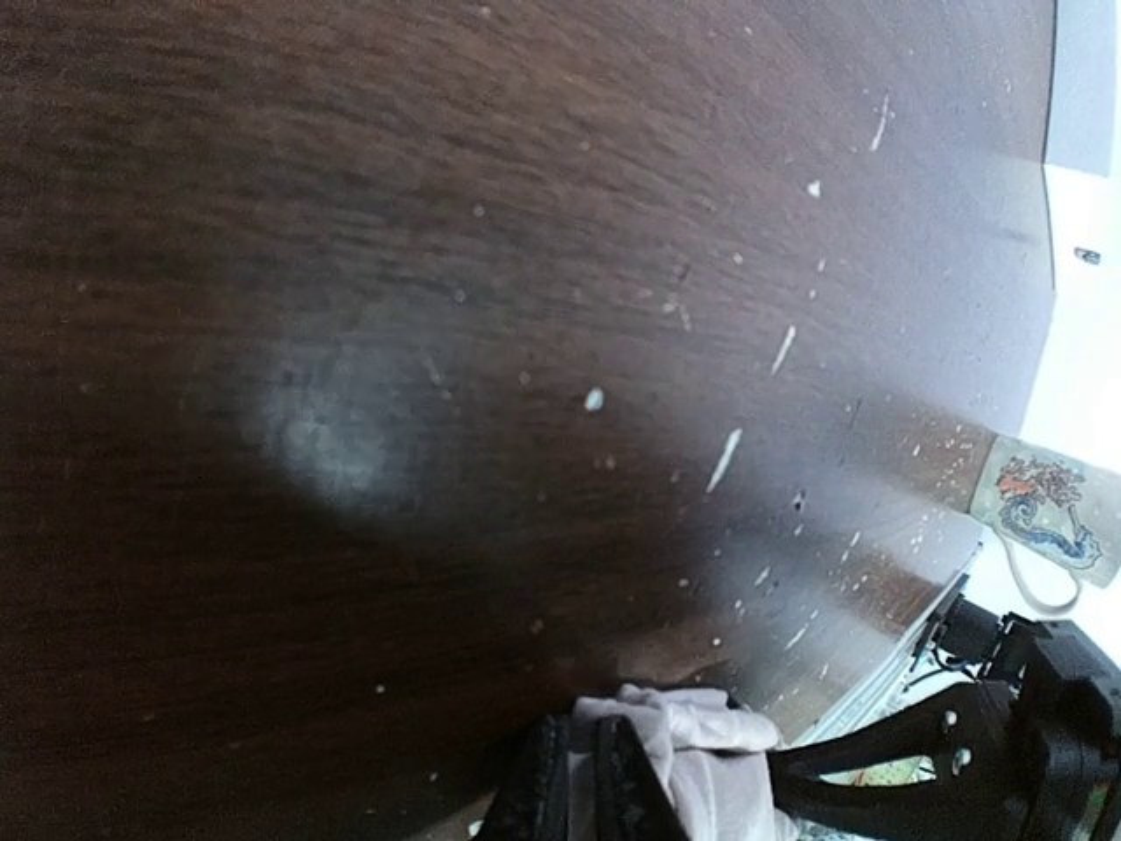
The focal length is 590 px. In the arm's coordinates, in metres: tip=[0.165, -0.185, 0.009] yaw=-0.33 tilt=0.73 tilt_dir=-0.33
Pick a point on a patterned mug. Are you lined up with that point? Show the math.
Patterned mug: at (1046, 508)
Going straight down, the gripper lands at: (564, 722)
Offset right in the picture ~ 0.416 m
Offset up in the picture ~ -0.115 m, after correcting for the viewing angle (in raw pixels, the point is above the landing spot)
Picture right, in the arm's axes = (cos(yaw), sin(yaw)) = (cos(-0.33), sin(-0.33)) = (0.946, -0.324)
Picture up, in the arm's axes = (-sin(yaw), cos(yaw)) = (0.324, 0.946)
Move = offset right * picture right + offset up * picture up = 0.416 * (0.946, -0.324) + (-0.115) * (0.324, 0.946) = (0.356, -0.244) m
Goal = tip + move = (0.165, -0.185) + (0.356, -0.244) = (0.521, -0.429) m
Distance to move = sqrt(0.356**2 + (-0.244)**2) = 0.432 m
Lined up (within 0.02 m)? 0.432 >= 0.02, so no
